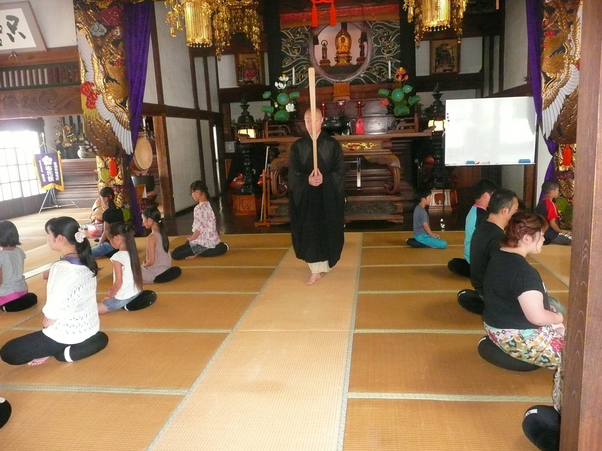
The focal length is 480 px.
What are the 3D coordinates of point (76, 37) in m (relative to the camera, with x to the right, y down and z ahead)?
(-2.56, -2.15, 5.49)

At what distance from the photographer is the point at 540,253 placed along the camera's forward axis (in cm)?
430

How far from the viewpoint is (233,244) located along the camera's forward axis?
5.30 m

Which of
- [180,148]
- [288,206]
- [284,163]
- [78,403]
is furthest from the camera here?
[180,148]

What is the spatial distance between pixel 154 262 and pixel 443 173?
429 centimetres

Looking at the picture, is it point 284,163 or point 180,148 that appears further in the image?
point 180,148

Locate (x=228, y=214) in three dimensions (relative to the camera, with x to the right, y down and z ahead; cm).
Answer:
(-112, -17, 743)

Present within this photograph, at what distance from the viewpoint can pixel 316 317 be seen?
3.07 m

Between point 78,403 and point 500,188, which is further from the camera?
point 500,188

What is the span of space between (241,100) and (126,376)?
7017 mm

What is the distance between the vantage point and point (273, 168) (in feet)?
21.1

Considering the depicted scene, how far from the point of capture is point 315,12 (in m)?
4.99

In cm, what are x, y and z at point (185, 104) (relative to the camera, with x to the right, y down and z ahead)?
(-200, -209, 830)

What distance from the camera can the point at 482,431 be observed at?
6.02 feet

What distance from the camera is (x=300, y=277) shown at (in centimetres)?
396

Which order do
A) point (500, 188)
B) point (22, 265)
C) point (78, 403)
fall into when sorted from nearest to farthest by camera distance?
1. point (78, 403)
2. point (500, 188)
3. point (22, 265)

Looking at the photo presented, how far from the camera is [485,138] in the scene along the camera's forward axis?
5418mm

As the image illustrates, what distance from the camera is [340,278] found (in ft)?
12.8

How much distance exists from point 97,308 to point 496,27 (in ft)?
26.5

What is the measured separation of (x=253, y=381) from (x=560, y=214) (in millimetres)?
4360

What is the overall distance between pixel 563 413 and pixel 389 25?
864cm

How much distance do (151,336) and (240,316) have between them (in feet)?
1.86
